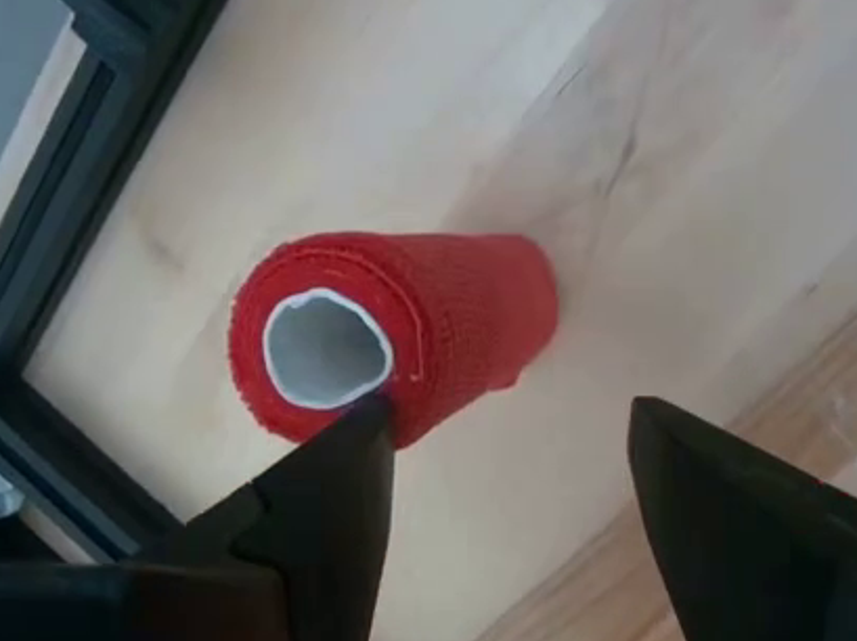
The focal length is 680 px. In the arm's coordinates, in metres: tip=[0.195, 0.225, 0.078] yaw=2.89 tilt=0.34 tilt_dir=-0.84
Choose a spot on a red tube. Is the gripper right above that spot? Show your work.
Red tube: at (411, 336)
Spot straight below the gripper: (590, 321)
Offset right in the picture ≈ -0.019 m
Offset up in the picture ≈ 0.014 m (measured parallel to the ground, though from here the point appears below the landing spot)
Picture right, in the arm's axes = (cos(yaw), sin(yaw)) = (cos(2.89), sin(2.89)) = (-0.969, 0.249)
Picture up, in the arm's axes = (-sin(yaw), cos(yaw)) = (-0.249, -0.969)
Move = offset right × picture right + offset up × picture up = -0.019 × (-0.969, 0.249) + 0.014 × (-0.249, -0.969) = (0.015, -0.018) m
Target = tip + move = (0.195, 0.225) + (0.015, -0.018) = (0.210, 0.207) m
Distance to move = √(0.015² + (-0.018)²) = 0.023 m
Lined up (within 0.02 m)? 0.023 ≥ 0.02, so no
